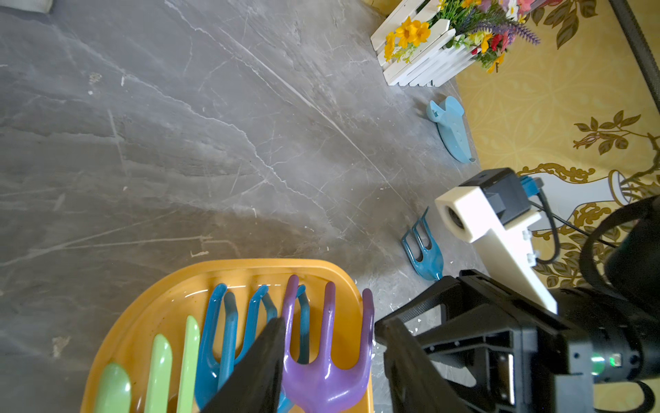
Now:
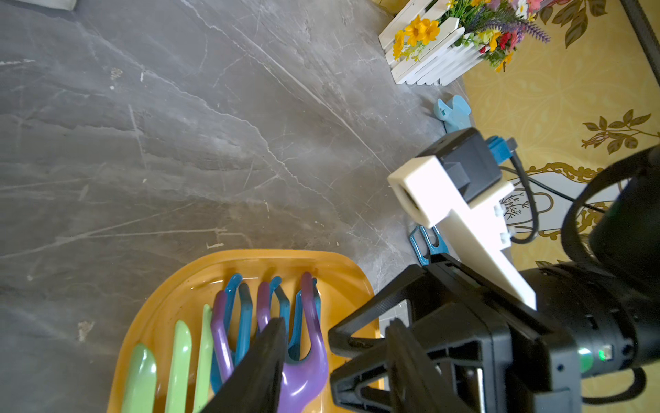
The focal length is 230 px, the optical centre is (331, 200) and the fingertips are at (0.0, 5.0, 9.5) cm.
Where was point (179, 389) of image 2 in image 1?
[158, 403]
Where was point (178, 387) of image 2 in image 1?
[158, 401]
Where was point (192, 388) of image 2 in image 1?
[173, 403]
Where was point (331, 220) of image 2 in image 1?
[321, 225]
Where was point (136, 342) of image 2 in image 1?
[108, 361]
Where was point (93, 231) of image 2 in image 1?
[69, 242]
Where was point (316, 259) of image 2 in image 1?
[305, 267]
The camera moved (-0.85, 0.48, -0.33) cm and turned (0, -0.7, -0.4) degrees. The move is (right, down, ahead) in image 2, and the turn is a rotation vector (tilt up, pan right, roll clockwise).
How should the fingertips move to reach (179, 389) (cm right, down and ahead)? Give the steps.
In image 1: (158, 403)
Lens distortion: small
Corrected for the turn = (158, 403) rotated by (0, 0.7, 0.4) degrees = (161, 400)
Shift in x = 161 − 179 = -18 px
Pixels from centre = 161 − 331 = -170 px
Depth = (focal length × move right − pixels from centre × move ahead) / shift = (230 × (-0.85) − (-170) × (-0.33)) / (-18) = (-195.5 − 56.1) / (-18) = -251.6 / (-18) = 14.0 cm
Right of the camera ≈ -9.3 cm
Down from the camera ≈ 10.8 cm
Offset = (right, down, depth) − fingertips = (-9.3, 10.8, 14.0) − (0.0, 5.0, 9.5) = (-9.3, 5.8, 4.5) cm
Would the fingertips close on that exact spot? no
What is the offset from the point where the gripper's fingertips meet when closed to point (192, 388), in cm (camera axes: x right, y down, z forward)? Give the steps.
In image 1: (173, 403)
Lens distortion: small
Corrected for the turn = (173, 403) rotated by (0, 0.7, 0.4) degrees = (176, 400)
Shift in x = 176 − 192 = -16 px
Pixels from centre = 176 − 331 = -155 px
Depth = (focal length × move right − pixels from centre × move ahead) / shift = (230 × (-0.85) − (-155) × (-0.33)) / (-16) = (-195.5 − 51.15) / (-16) = -246.65 / (-16) = 15.4 cm
Right of the camera ≈ -9.3 cm
Down from the camera ≈ 11.8 cm
Offset = (right, down, depth) − fingertips = (-9.3, 11.8, 15.4) − (0.0, 5.0, 9.5) = (-9.3, 6.8, 5.9) cm
Would the fingertips close on that exact spot? no
